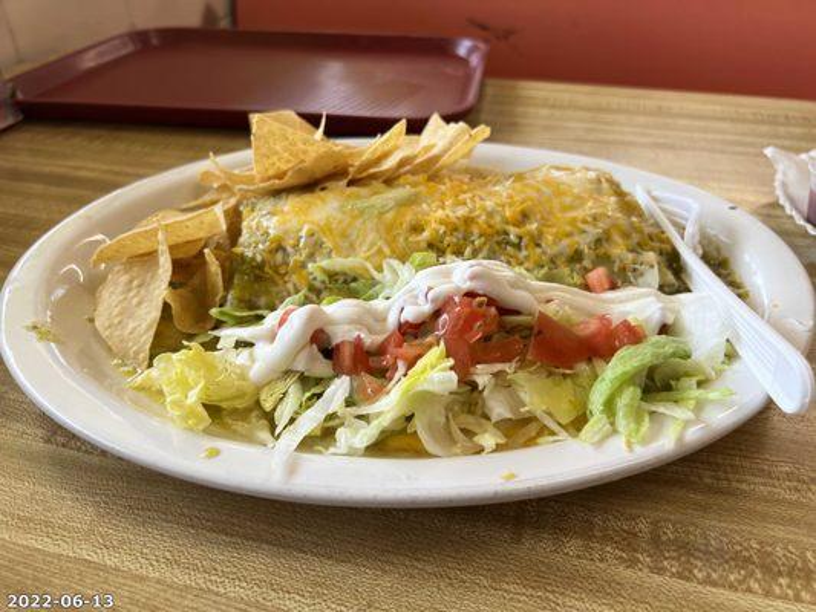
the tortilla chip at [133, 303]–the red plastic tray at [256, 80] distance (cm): 40
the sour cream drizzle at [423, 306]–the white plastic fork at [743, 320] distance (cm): 14
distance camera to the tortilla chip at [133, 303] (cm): 60
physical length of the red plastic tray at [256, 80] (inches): 14
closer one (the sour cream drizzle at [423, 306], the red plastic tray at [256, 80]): sour cream drizzle
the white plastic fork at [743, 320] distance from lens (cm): 52
